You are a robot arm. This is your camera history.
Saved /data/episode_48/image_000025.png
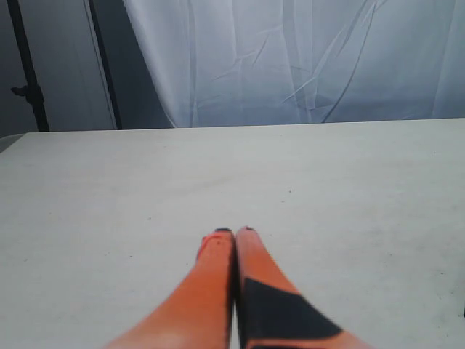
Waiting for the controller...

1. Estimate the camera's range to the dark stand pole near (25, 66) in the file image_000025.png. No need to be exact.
Approx. 28 in
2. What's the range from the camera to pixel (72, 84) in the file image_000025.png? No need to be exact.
Approx. 40 in
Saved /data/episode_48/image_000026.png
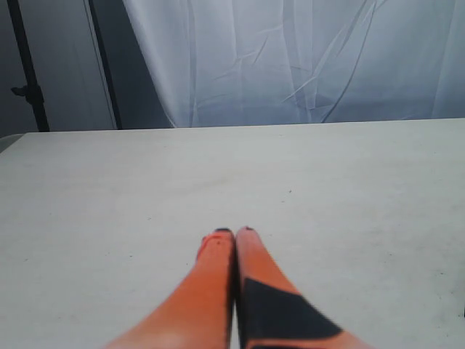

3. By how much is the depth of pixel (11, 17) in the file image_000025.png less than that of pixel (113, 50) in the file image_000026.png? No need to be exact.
13 in
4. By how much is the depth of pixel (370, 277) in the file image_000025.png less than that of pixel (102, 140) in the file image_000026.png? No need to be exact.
12 in
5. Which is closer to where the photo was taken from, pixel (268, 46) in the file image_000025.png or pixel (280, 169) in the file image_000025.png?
Pixel (280, 169) in the file image_000025.png
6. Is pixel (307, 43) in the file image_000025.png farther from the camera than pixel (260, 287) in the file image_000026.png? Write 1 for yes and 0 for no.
1
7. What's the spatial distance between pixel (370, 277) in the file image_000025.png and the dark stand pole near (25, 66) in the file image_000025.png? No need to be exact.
Approx. 28 in
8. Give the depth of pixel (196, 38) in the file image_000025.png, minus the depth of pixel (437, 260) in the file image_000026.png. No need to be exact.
13 in
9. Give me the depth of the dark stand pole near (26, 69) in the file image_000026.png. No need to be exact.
Approx. 28 in
